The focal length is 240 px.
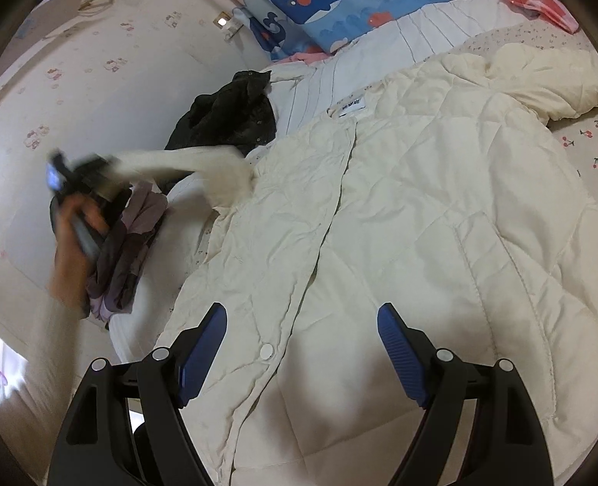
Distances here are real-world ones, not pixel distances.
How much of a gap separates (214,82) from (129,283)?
44.09 inches

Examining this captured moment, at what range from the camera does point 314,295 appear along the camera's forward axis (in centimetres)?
19.7

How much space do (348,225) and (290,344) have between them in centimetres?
11.9

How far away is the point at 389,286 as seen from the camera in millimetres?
159

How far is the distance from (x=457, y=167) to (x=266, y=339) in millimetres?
241

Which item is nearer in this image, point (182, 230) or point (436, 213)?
point (436, 213)

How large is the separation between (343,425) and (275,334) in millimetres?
99

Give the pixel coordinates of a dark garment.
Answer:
(228, 113)

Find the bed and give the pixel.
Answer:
(583,137)

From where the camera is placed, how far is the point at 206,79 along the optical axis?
0.968 metres

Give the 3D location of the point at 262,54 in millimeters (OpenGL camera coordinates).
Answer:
(-174, 886, -850)

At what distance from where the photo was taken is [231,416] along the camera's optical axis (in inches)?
6.28

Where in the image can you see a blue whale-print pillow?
(324, 12)

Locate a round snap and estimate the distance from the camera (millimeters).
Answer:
(268, 351), 188 millimeters

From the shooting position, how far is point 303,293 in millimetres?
204

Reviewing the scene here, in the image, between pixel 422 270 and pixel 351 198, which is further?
pixel 351 198

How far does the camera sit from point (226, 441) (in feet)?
0.473

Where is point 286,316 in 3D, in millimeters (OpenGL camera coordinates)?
(-11, -64, -200)

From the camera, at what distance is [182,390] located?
0.060 metres

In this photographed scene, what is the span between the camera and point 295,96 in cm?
63.4

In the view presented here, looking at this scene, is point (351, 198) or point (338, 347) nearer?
point (338, 347)
